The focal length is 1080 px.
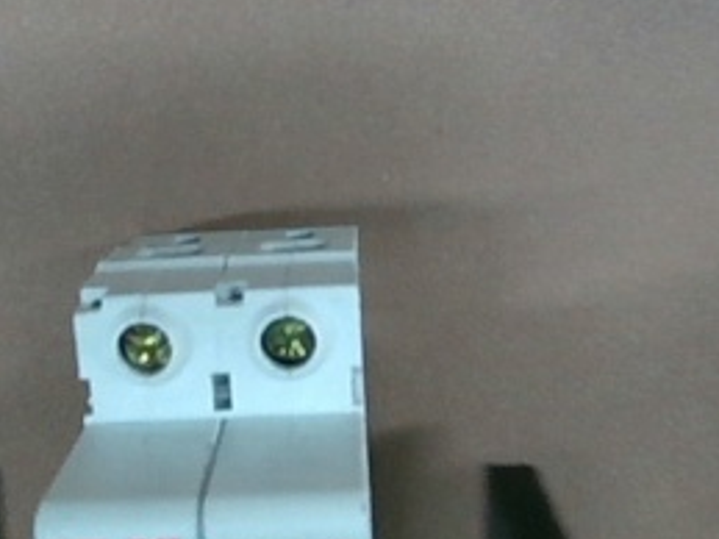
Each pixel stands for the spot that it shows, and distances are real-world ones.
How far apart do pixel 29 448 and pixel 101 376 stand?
0.057 m

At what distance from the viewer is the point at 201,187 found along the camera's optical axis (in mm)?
174

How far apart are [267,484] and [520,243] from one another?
7.1 centimetres

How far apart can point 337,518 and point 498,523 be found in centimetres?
3.6

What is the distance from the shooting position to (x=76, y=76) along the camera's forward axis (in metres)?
0.169

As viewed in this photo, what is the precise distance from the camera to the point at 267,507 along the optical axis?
11.9cm

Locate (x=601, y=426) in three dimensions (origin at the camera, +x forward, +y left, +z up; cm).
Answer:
(18.5, -4.0, -2.5)

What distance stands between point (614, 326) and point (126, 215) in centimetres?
8.2

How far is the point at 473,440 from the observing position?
0.608 feet

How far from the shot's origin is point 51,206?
0.574ft

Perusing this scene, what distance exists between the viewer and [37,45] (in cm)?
16.8

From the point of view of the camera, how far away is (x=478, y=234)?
17.6 cm

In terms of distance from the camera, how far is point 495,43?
168 millimetres

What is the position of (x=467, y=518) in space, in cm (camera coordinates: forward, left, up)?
(18.9, -1.8, -4.1)

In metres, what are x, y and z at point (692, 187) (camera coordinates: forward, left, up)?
(0.174, -0.053, 0.013)

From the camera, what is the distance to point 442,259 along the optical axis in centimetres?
17.7

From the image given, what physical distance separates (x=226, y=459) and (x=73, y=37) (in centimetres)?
7.7

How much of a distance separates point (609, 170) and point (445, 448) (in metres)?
0.054
